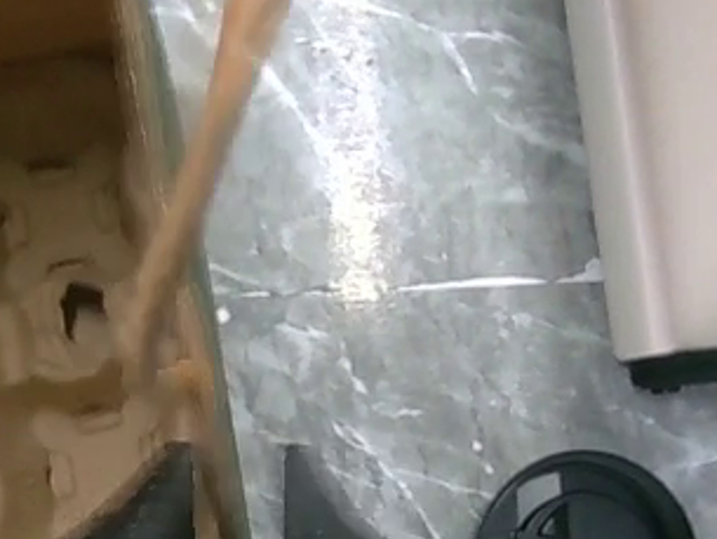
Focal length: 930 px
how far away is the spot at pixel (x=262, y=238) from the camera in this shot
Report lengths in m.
roughly 0.402 m
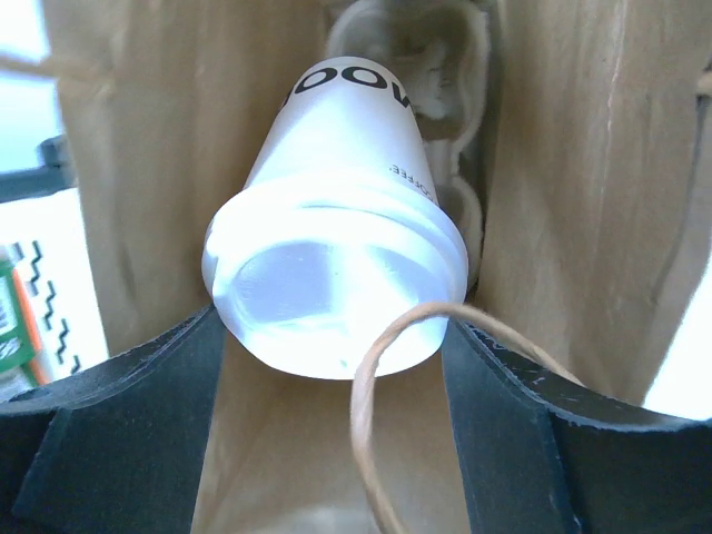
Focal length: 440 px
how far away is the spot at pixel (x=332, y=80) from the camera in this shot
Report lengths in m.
roughly 0.176 m
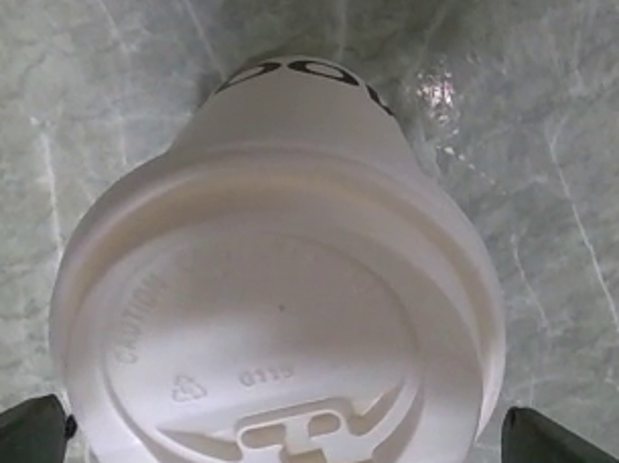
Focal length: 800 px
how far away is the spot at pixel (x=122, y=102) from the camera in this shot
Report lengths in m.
roughly 0.246 m
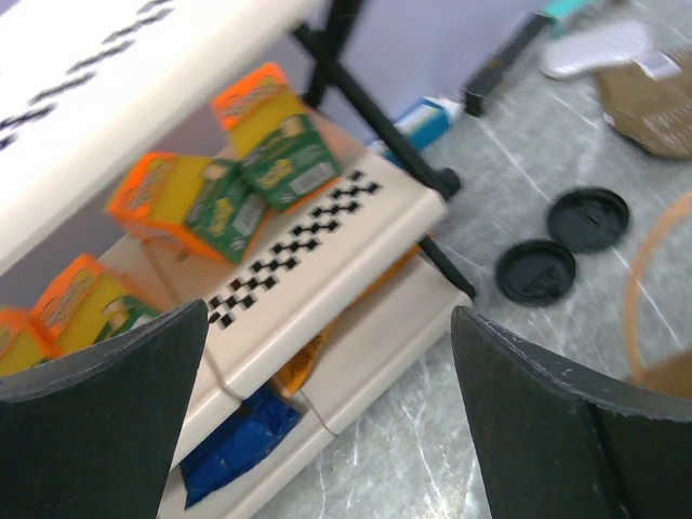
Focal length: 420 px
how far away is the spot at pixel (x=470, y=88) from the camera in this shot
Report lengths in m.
roughly 0.644 m
